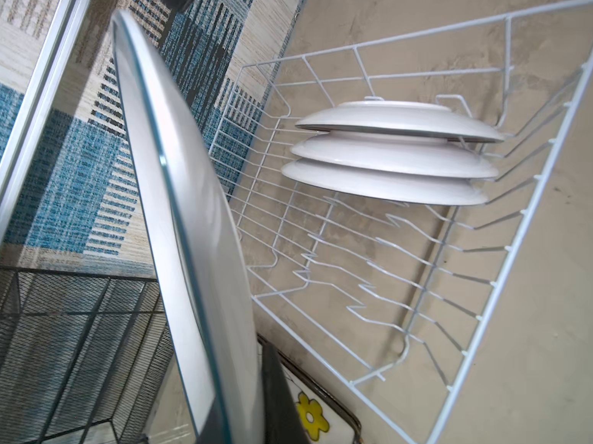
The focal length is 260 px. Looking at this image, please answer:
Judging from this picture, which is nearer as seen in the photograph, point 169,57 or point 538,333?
point 538,333

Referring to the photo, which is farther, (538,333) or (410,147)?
(538,333)

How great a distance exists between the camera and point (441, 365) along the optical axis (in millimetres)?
308

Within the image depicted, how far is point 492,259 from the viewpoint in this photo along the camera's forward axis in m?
0.306

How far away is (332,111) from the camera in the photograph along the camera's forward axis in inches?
9.74

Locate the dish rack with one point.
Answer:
[538,189]

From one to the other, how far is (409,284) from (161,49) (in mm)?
544

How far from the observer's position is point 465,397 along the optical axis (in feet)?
0.955

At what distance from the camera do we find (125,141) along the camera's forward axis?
1.408 feet

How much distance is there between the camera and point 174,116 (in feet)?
0.187

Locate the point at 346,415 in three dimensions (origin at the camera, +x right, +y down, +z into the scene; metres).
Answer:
(0.053, 0.205, 0.313)

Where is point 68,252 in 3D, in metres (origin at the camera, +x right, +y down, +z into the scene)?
(-0.415, 0.054, 0.408)

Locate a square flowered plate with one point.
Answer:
(312,415)

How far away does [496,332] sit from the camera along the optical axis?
0.953 feet

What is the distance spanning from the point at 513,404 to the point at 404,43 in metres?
0.442

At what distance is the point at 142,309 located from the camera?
20.07 inches

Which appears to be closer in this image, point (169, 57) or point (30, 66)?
point (30, 66)

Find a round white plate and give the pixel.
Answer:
[180, 228]

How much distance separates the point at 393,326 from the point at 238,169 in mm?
447

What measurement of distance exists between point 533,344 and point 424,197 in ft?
0.587
